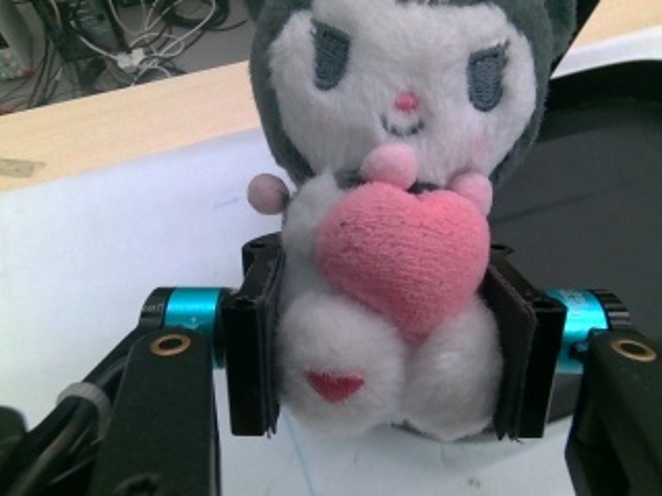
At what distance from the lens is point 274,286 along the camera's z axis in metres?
0.082

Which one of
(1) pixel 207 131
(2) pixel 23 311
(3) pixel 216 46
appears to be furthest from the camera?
(3) pixel 216 46

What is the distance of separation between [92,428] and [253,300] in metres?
0.029

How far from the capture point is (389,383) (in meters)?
0.077

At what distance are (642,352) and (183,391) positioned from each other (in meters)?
0.068

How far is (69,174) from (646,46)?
15.84 inches

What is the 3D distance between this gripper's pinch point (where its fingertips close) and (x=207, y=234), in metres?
0.139

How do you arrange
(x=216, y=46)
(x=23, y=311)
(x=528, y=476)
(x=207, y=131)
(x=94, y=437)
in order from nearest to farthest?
(x=94, y=437)
(x=528, y=476)
(x=23, y=311)
(x=207, y=131)
(x=216, y=46)

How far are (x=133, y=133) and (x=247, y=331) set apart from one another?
0.257m

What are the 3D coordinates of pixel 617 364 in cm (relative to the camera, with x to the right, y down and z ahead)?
(4.2, 1.7, 6.5)

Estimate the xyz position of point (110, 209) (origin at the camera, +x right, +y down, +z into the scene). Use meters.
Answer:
(-0.117, -0.020, 0.236)

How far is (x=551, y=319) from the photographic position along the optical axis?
0.072 metres

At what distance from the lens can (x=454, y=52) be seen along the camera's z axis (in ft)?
0.216

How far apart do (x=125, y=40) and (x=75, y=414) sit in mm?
1430

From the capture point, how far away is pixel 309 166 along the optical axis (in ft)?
0.246

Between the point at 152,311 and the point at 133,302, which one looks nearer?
the point at 152,311

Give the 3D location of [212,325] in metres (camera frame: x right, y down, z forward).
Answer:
(-0.021, 0.014, 0.079)

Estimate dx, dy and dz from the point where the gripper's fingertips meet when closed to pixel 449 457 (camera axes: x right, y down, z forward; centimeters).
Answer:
(3.9, 7.8, 6.9)

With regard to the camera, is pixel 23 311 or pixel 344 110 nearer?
pixel 344 110

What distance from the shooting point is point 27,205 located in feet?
0.771

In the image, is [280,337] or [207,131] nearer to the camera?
[280,337]

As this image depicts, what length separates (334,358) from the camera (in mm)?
75

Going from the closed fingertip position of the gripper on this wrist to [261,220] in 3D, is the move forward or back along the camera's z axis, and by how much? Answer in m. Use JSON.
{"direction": "forward", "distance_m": 0.123}

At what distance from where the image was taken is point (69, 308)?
0.208 m

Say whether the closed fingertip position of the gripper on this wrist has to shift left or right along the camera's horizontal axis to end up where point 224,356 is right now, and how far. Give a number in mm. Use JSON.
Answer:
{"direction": "left", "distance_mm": 28}

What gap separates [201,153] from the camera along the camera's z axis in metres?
0.257
